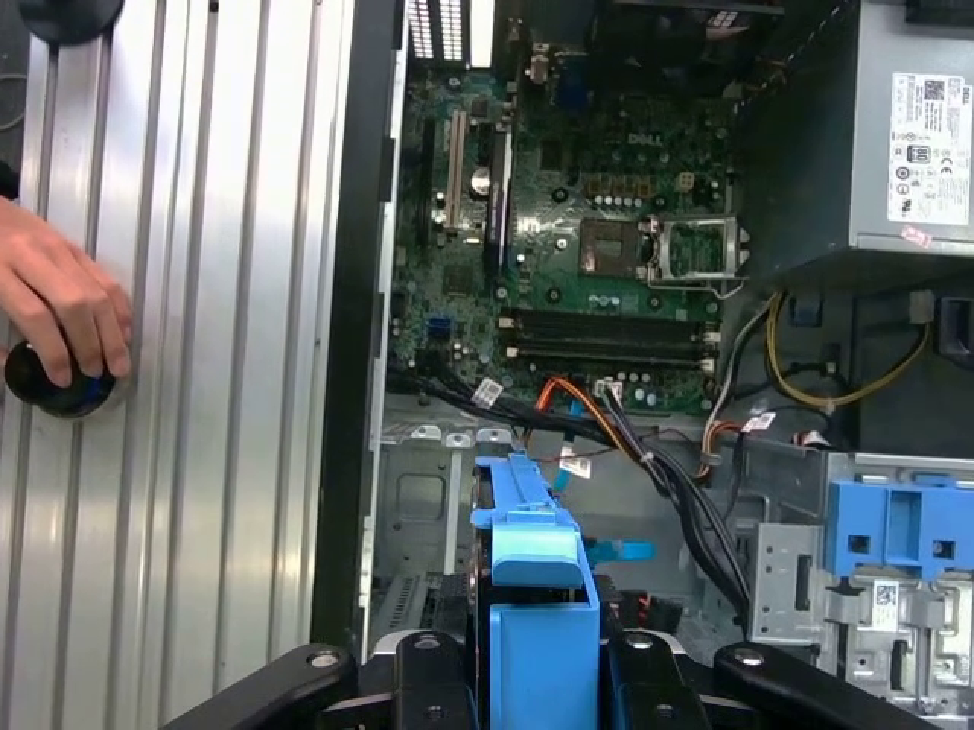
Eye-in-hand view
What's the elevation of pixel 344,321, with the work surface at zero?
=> 17.2 cm
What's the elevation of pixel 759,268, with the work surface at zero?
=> 5.1 cm
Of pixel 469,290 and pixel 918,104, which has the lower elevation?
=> pixel 469,290
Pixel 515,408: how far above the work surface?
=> 7.8 cm
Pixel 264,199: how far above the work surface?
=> 0.0 cm
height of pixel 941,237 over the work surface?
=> 15.0 cm
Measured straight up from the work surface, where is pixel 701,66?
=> 9.7 cm
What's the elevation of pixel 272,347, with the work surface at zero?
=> 0.0 cm
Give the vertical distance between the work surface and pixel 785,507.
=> 11.5 cm
